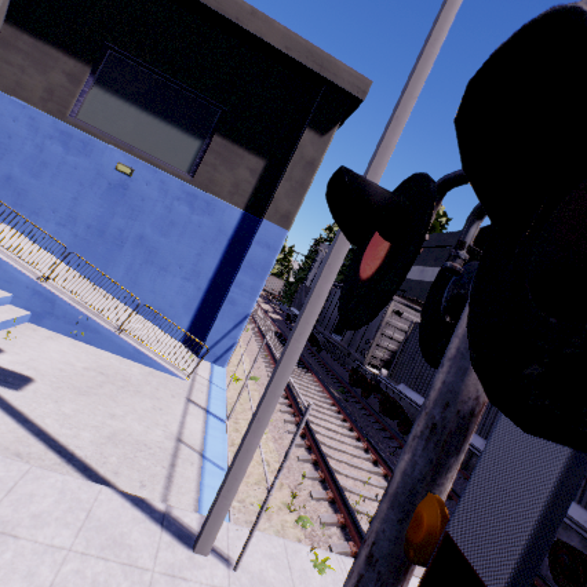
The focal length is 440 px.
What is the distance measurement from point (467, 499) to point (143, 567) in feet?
15.2

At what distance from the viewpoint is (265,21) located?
542 inches

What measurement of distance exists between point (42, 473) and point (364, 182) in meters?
5.59

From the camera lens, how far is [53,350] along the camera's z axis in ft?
32.8

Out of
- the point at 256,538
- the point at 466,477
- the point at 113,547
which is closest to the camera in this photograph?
the point at 113,547

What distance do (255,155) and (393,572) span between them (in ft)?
48.8

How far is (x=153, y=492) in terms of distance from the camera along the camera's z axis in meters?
6.27

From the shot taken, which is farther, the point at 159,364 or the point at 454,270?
the point at 159,364

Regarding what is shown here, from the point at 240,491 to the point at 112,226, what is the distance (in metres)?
10.2

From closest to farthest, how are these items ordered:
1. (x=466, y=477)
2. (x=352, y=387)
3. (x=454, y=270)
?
(x=454, y=270) < (x=466, y=477) < (x=352, y=387)

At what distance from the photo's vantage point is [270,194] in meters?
15.2

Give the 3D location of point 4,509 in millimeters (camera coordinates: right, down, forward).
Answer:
(-2837, 2141, 4770)

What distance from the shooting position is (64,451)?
252 inches

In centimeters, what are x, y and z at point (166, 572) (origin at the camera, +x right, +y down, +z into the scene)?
(-127, 286, 474)

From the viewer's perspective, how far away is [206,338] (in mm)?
14821

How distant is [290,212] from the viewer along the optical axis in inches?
585

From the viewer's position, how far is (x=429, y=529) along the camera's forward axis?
122 cm

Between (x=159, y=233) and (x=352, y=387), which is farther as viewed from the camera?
(x=352, y=387)

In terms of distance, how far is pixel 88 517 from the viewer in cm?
512

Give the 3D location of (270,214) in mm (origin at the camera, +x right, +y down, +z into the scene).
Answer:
(-683, -2651, 14774)

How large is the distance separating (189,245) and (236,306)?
2525 millimetres

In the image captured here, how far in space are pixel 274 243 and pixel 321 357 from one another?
13440 mm

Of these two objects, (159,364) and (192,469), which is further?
(159,364)
